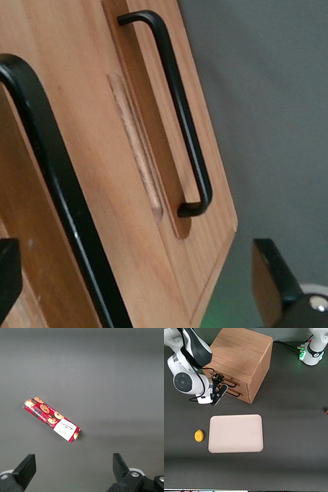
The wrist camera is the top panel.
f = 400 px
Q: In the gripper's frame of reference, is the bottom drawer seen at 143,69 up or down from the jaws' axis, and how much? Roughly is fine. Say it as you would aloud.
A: up seven centimetres
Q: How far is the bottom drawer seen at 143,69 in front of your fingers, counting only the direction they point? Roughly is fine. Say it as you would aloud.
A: sixteen centimetres
